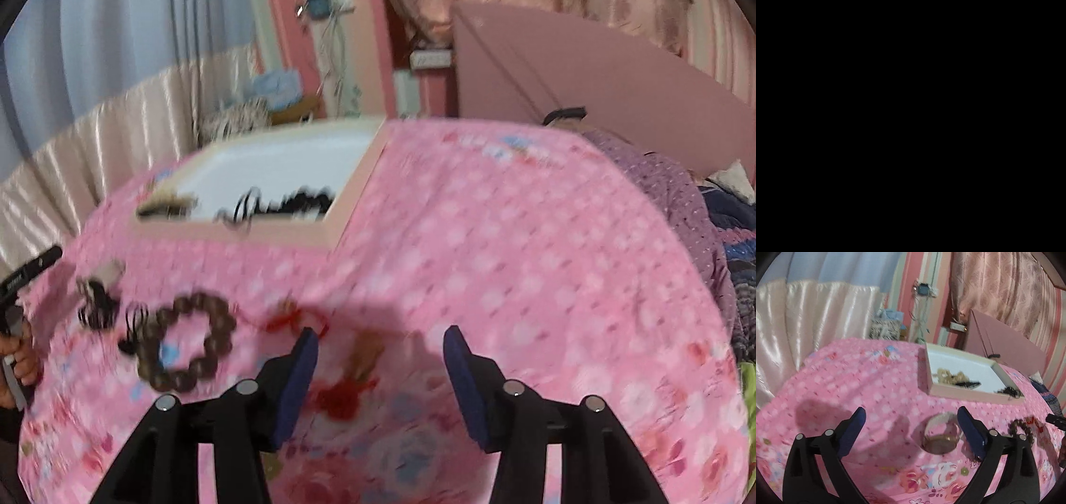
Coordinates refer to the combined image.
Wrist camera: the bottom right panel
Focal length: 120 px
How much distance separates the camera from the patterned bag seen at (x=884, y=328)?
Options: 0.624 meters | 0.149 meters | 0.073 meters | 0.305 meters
0.624 meters
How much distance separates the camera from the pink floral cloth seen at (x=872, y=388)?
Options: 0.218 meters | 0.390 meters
0.218 meters
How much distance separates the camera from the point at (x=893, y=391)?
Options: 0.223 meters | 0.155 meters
0.223 meters
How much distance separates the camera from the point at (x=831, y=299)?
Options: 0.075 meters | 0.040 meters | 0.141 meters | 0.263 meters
0.263 meters
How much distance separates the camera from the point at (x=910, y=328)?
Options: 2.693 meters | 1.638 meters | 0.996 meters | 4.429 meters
0.996 meters
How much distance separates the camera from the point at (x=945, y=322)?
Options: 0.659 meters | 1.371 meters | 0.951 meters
0.951 meters
